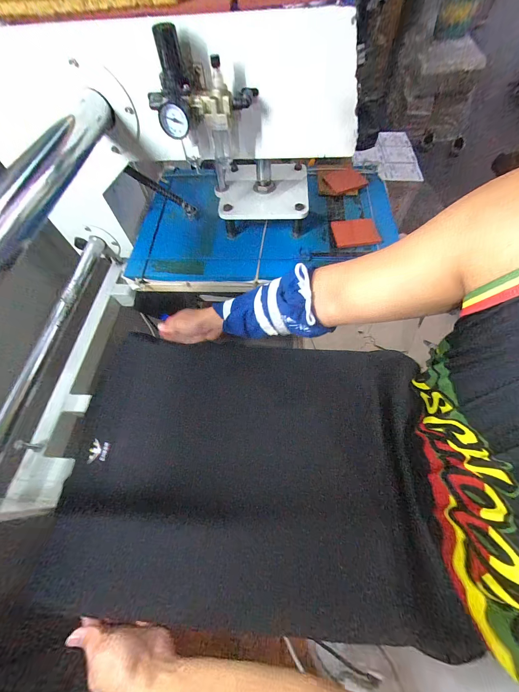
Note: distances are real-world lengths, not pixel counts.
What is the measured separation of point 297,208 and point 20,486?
2.627ft

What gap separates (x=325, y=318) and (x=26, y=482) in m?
0.67

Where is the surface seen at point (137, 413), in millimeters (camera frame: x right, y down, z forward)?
(-231, 127, 489)

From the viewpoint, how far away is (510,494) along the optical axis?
189 mm

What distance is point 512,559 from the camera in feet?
0.58

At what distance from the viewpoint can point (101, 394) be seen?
0.51 metres

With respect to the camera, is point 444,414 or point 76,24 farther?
point 76,24

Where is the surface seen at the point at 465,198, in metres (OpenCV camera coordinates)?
(0.185, -0.132, 0.232)

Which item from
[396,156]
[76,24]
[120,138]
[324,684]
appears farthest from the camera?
[396,156]

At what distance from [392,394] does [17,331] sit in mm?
945

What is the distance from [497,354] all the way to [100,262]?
2.753 ft

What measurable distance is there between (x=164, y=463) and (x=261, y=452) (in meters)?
0.17

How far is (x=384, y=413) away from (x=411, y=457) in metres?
0.08

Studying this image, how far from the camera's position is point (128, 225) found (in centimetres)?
60.7

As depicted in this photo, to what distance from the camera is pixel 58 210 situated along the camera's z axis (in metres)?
0.57

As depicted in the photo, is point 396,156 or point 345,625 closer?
point 345,625

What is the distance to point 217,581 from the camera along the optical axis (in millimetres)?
373

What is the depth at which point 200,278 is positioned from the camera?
21.83 inches

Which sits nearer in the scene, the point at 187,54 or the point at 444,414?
the point at 444,414

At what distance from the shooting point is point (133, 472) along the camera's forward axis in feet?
1.44

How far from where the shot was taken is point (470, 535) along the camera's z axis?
0.22 m

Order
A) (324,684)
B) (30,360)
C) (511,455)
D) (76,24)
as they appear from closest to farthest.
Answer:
1. (511,455)
2. (324,684)
3. (76,24)
4. (30,360)

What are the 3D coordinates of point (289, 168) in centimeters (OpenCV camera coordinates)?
(7.1, -41.5, 60.3)
